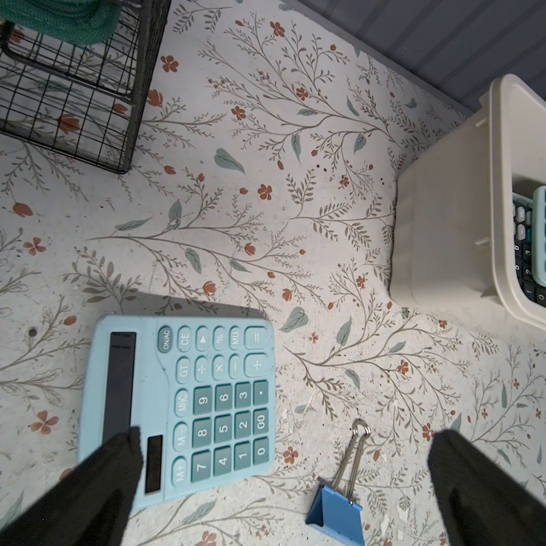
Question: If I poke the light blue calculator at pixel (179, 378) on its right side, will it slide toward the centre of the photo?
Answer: no

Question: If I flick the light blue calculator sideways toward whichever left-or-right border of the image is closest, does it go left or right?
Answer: left

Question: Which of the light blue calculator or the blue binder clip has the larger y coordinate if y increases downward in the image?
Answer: the blue binder clip

